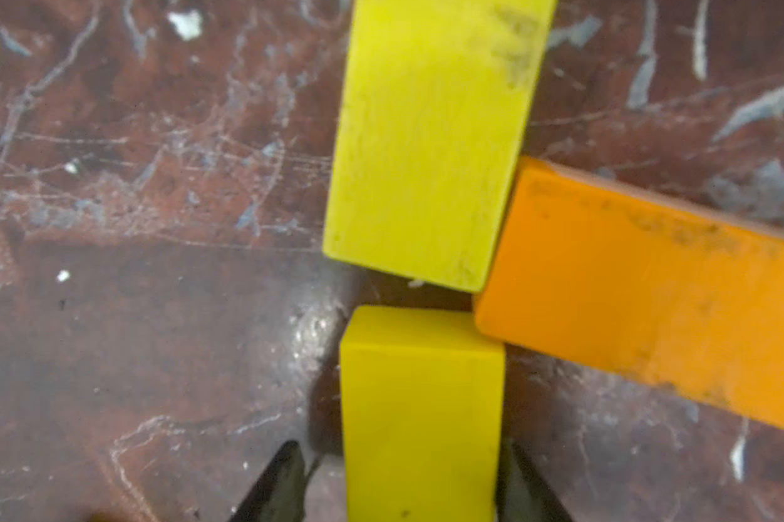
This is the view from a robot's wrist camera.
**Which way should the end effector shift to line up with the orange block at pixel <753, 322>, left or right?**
right

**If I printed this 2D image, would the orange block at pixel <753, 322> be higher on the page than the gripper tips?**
yes

